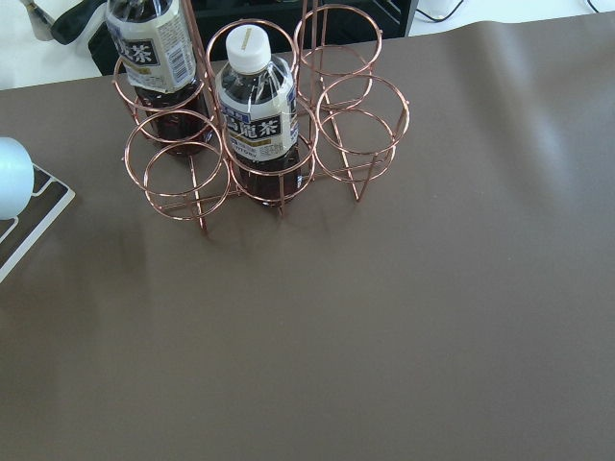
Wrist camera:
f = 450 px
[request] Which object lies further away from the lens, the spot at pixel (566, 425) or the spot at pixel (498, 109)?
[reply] The spot at pixel (498, 109)
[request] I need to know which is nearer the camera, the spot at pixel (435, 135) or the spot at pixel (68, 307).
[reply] The spot at pixel (68, 307)
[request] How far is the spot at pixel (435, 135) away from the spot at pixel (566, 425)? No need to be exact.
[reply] 34 cm
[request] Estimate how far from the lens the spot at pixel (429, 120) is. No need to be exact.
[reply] 55 cm
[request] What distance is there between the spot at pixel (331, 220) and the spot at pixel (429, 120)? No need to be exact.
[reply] 18 cm
